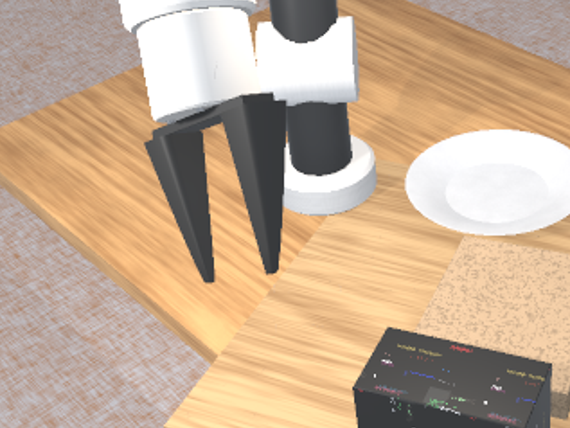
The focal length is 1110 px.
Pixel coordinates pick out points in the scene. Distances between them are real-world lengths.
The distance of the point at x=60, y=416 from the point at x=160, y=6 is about 1.42 metres.
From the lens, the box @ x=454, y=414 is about 0.75 metres away.
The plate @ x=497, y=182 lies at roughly 1.08 metres from the camera.
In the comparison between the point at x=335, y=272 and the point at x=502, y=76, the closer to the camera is the point at x=335, y=272.
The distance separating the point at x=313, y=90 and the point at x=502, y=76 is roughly 0.33 metres.
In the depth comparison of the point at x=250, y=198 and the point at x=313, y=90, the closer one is the point at x=250, y=198.
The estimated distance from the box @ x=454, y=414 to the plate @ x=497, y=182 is 0.38 metres.
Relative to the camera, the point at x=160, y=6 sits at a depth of 0.58 metres.
